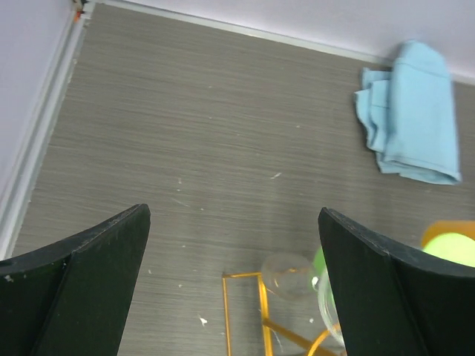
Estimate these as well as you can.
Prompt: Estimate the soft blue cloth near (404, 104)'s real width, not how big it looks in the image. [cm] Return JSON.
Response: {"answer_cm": 20.8}

